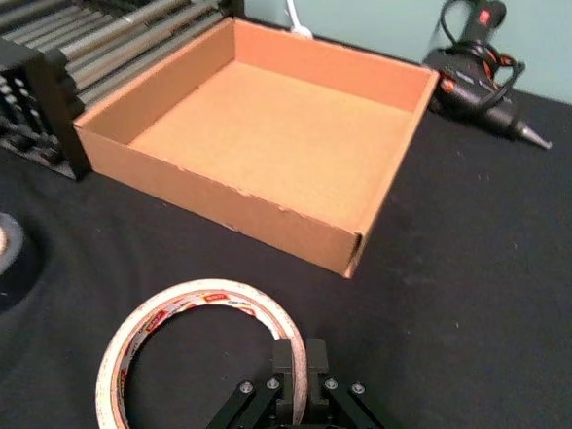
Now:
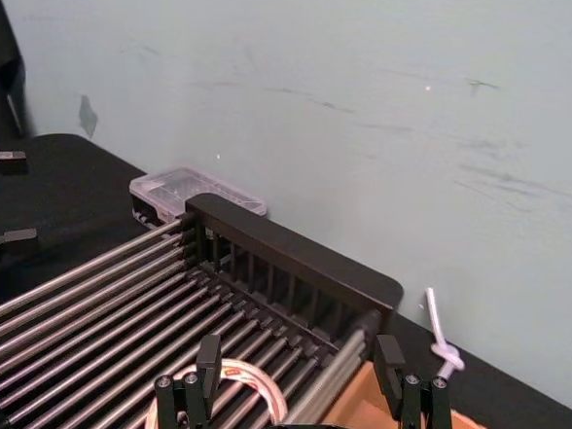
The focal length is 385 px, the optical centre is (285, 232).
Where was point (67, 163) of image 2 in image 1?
out of view
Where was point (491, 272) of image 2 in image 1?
out of view
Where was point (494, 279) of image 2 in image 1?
out of view
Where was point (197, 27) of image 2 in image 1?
out of view
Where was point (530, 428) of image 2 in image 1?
hidden
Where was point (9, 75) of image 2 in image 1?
out of view
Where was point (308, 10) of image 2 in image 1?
out of view
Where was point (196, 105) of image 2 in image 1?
out of view
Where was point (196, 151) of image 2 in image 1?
out of view
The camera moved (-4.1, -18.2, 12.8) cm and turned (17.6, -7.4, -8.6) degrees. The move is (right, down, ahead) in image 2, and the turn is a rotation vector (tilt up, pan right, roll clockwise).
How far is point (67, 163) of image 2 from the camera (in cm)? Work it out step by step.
Same point in image 1: out of view, so can't triangulate
Depth by eye ≈ 62.4 cm
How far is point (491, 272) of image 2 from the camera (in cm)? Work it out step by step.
Same point in image 1: out of view, so can't triangulate
Depth by eye ≈ 31.3 cm
